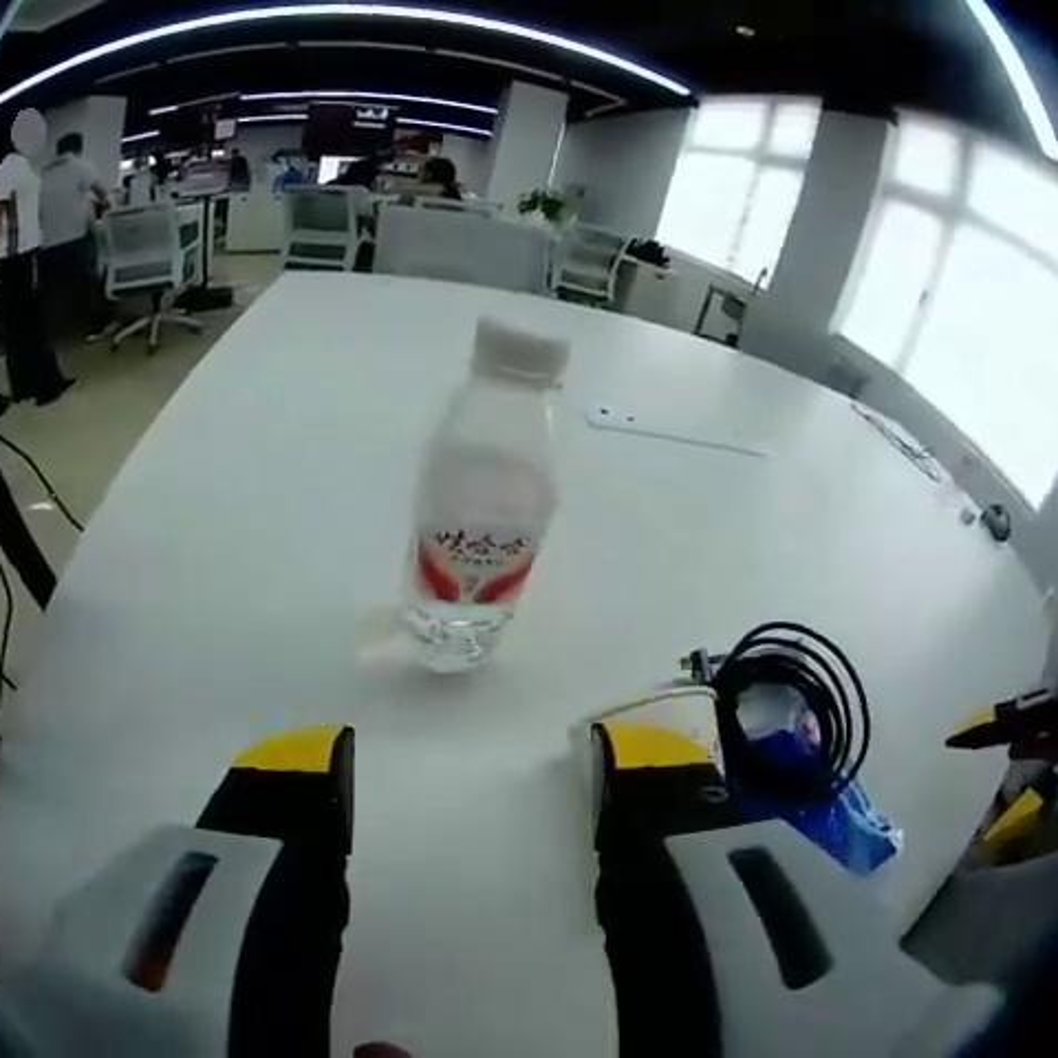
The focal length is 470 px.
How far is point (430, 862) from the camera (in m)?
0.16
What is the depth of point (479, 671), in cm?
24.0
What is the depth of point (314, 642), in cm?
23.2
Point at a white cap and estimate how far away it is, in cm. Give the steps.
Position in the image: (512, 353)
Edges: (475, 344), (566, 362)
Size in pixels = √((566 − 475)² + (362 − 344)²) = 93 px
Actual size ≈ 2.9 cm
Depth = focal length × actual size ÷ size in pixels = 470 × 2.9 ÷ 93 = 14.7 cm
